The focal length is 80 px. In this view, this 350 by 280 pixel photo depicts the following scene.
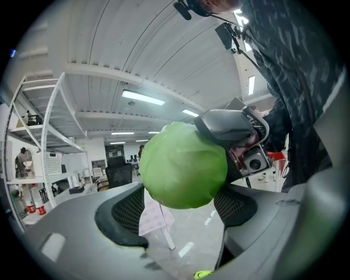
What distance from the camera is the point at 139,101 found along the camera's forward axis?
2.502 meters

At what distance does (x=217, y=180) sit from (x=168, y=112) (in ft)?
12.840

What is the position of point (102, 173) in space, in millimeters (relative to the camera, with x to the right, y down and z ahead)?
(-4597, 2136, 3968)

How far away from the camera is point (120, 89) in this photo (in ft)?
5.748

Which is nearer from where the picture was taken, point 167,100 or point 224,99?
point 167,100

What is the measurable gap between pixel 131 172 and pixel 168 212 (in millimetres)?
998

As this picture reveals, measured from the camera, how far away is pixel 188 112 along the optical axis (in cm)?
332.5

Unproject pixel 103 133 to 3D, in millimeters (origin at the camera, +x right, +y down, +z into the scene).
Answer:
(-4123, -351, 3843)

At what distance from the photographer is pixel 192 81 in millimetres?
2041

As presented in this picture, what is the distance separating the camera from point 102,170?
401.3 centimetres

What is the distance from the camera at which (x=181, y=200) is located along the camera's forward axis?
78mm

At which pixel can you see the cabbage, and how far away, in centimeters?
[182,164], 7.6 centimeters

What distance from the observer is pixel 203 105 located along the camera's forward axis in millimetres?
3557

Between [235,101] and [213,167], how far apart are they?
133 mm

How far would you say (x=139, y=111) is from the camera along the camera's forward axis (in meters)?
3.142

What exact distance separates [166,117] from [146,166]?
4243 millimetres

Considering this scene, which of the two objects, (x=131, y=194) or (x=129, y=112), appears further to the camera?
(x=129, y=112)

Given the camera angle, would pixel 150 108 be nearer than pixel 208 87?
No
